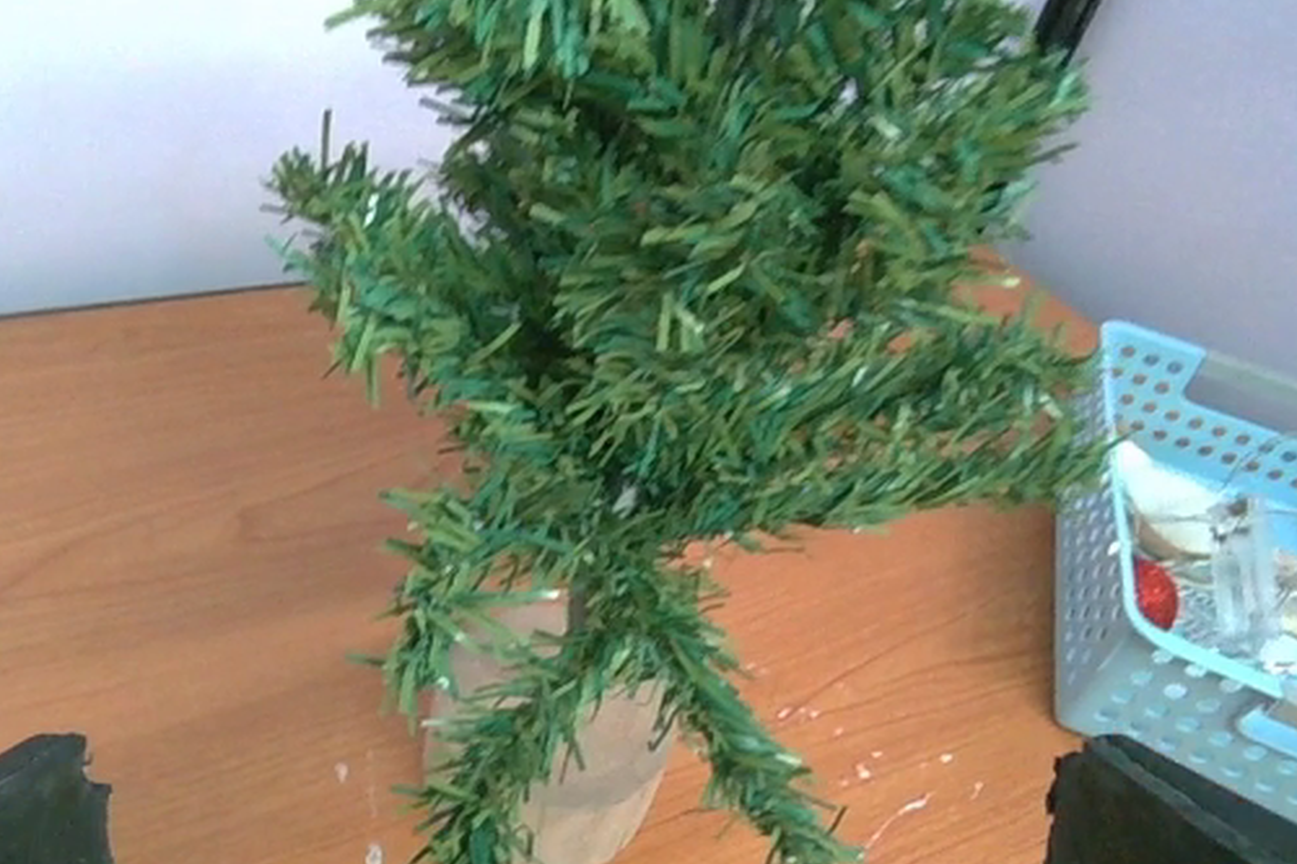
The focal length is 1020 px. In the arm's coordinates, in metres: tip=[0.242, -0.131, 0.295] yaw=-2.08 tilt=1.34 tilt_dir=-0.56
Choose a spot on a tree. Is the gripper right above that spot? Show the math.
Tree: at (841, 68)
Spot straight below the gripper: below the image
Gap right in the image ≈ 0.047 m
Gap up in the image ≈ 0.147 m
Image right, in the arm's axes = (cos(yaw), sin(yaw)) = (cos(-2.08), sin(-2.08)) = (-0.487, -0.873)
Image up, in the arm's axes = (-sin(yaw), cos(yaw)) = (0.873, -0.487)
Move = gap right × image right + gap up × image up = 0.047 × (-0.487, -0.873) + 0.147 × (0.873, -0.487) = (0.105, -0.113) m
Goal = tip + move = (0.242, -0.131) + (0.105, -0.113) = (0.347, -0.244) m
Length of the move = √(0.105² + (-0.113)²) = 0.154 m
Lined up (within 0.02 m)? 0.154 ≥ 0.02, so no
